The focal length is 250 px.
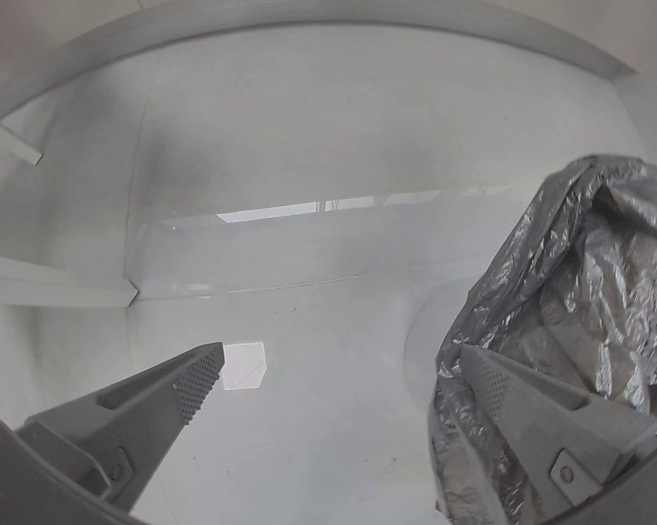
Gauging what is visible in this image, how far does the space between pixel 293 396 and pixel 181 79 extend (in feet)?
1.609

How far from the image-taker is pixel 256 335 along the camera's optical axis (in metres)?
0.278

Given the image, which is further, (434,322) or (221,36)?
(221,36)

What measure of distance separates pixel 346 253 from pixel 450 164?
19.8cm

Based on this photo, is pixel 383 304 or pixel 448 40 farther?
pixel 448 40

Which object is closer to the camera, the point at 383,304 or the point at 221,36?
the point at 383,304

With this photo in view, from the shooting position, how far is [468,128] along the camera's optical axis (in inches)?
12.96

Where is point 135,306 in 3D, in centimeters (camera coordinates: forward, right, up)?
(27.2, -23.8, -6.1)

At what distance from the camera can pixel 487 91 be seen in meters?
0.344

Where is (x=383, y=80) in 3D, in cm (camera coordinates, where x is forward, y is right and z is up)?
(33.1, 8.7, 28.3)

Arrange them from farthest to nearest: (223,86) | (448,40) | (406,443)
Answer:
(448,40)
(223,86)
(406,443)

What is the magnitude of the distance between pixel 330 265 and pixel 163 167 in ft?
0.864

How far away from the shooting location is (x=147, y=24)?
262 millimetres

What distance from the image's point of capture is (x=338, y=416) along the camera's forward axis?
0.891 ft

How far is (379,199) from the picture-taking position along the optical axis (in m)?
0.305

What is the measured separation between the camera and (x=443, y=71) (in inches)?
13.51

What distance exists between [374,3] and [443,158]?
31.9 centimetres

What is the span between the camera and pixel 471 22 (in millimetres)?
331

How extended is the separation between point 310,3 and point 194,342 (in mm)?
546

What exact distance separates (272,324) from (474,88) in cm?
49.4

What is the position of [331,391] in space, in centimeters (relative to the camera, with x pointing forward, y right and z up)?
(27.5, 0.3, -14.5)

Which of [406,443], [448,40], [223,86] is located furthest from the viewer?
[448,40]

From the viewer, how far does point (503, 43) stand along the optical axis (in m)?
0.374
